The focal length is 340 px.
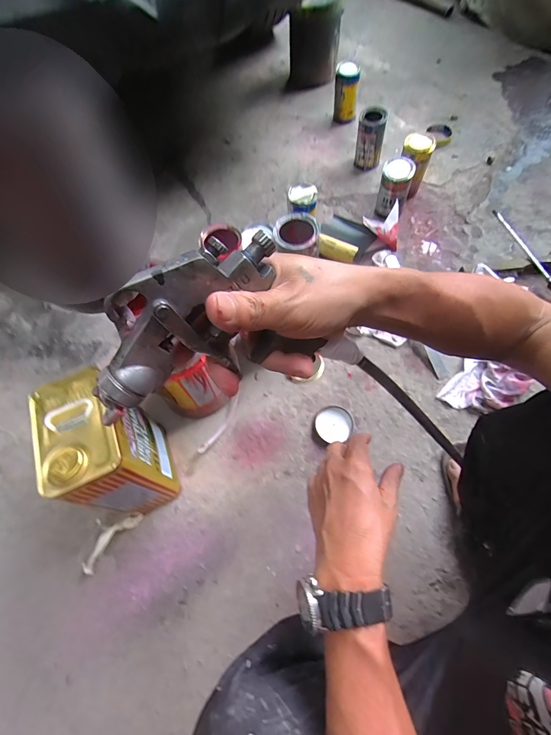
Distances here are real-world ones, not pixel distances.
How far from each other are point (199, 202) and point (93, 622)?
984 mm

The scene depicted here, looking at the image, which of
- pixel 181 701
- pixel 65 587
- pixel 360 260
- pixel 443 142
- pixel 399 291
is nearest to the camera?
pixel 399 291

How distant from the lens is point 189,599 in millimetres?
586

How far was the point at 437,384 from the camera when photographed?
70.2cm

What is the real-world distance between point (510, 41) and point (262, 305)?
1408mm

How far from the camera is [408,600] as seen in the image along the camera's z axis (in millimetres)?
573

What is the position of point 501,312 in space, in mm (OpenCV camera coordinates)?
(211, -51, 314)

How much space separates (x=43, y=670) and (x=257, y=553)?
38.6 cm

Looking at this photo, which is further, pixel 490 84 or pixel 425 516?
pixel 490 84

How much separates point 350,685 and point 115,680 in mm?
518

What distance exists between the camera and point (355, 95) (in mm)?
957

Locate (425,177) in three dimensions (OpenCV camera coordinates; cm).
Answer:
(40.8, -51.8, 91.7)

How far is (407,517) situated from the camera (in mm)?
619

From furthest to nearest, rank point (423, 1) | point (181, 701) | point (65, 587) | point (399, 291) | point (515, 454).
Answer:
point (423, 1) > point (65, 587) > point (181, 701) > point (515, 454) > point (399, 291)

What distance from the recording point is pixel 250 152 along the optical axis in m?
0.985

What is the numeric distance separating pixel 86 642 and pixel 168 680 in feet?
0.497

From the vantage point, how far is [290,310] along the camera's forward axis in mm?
210

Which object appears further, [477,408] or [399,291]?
[477,408]

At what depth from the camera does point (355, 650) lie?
0.249 meters

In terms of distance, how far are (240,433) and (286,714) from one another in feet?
1.488

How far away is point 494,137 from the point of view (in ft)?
3.078

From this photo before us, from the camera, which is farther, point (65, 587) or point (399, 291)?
point (65, 587)

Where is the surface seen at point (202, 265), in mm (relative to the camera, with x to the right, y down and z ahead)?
(-41, -57, 188)
